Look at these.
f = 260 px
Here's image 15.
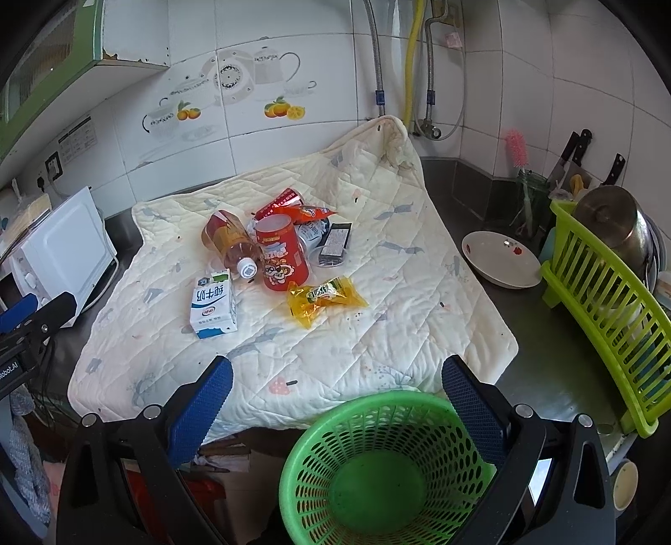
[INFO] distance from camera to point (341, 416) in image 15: 30.2 centimetres
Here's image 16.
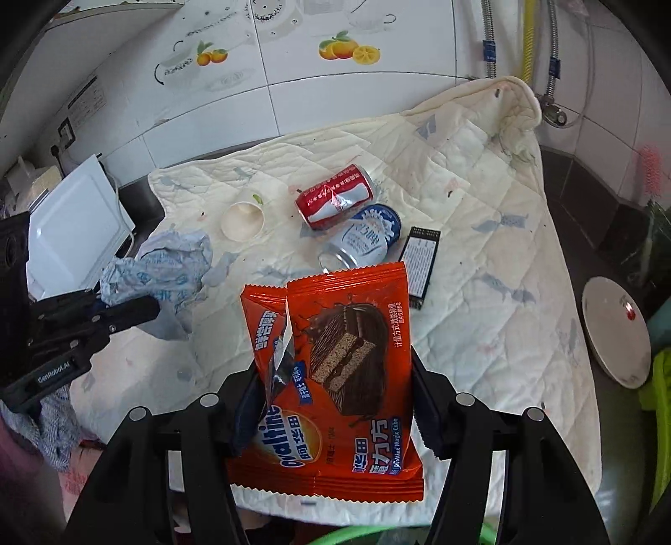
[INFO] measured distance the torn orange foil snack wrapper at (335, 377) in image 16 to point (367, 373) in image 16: 1.3 centimetres
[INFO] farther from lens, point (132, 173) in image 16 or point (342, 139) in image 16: point (132, 173) in image 16
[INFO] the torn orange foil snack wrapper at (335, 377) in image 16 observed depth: 9.6 centimetres
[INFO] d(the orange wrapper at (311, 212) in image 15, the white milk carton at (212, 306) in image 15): 23.3 centimetres
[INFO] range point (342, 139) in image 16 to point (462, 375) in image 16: 39.3 centimetres
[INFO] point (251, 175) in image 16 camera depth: 45.0 centimetres
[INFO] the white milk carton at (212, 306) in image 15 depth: 34.2 centimetres
